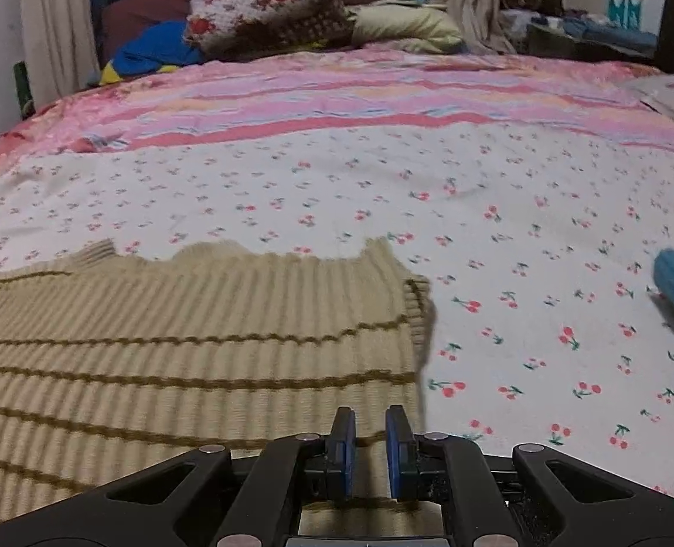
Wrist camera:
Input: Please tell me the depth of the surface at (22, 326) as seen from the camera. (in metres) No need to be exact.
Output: roughly 0.23 metres
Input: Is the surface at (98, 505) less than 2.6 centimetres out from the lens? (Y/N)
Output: N
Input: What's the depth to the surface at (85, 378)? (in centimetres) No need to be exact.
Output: roughly 19 centimetres
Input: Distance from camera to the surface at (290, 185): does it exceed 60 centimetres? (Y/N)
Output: N
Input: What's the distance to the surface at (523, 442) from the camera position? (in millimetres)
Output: roughly 178 millimetres
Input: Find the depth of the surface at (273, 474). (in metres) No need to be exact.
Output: roughly 0.08 metres
